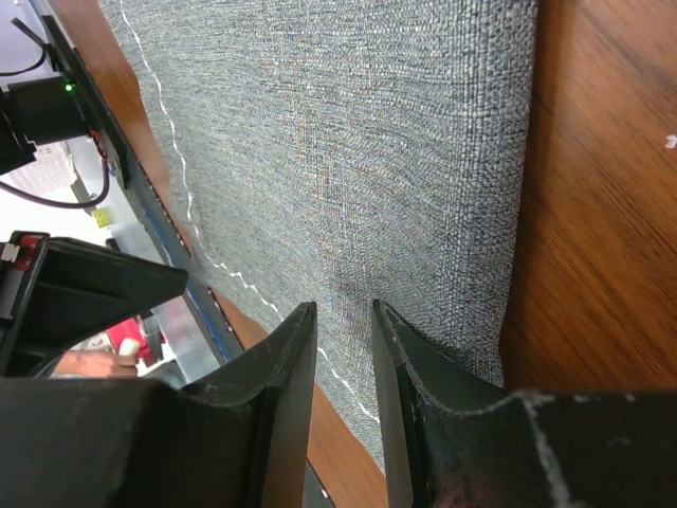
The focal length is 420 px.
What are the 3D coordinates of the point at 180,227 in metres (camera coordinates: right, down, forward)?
(-0.148, -0.030, 0.369)

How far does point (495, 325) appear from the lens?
10.4cm

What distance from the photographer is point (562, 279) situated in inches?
3.48

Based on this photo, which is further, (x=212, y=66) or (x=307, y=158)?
(x=212, y=66)

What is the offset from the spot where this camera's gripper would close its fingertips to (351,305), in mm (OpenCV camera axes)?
(3, -1, 8)

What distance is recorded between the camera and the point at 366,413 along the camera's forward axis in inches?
7.02

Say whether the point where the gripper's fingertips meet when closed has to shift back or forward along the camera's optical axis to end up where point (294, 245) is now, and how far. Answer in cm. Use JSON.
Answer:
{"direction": "forward", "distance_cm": 3.0}

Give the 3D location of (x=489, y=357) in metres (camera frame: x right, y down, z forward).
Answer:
(0.037, 0.025, 0.108)

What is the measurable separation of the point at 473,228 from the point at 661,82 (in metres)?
0.04

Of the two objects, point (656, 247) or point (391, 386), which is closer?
point (656, 247)

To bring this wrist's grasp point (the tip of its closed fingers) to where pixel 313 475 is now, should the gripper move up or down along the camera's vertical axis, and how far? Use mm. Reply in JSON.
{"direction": "down", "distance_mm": 161}

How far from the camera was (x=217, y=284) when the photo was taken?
0.972 ft

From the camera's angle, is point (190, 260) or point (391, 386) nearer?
point (391, 386)

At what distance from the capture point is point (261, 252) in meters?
0.21

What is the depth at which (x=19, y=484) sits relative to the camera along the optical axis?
0.097ft

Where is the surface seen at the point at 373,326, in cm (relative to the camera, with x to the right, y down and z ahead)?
(0.9, 2.1, 13.4)

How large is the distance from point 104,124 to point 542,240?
1.492ft

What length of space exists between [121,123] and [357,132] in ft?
1.21

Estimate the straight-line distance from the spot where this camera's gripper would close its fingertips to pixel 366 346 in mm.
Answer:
21

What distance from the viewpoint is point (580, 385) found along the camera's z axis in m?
0.10

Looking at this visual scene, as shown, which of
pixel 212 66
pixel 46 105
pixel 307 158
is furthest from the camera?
pixel 46 105

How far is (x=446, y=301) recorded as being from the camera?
4.36 inches

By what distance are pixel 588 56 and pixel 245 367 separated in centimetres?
8.5

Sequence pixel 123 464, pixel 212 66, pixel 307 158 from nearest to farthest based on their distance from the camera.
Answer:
pixel 123 464
pixel 307 158
pixel 212 66

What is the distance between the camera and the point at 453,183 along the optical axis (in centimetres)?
9.4

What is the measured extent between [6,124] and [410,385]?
1.607ft

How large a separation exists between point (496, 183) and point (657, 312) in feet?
0.12
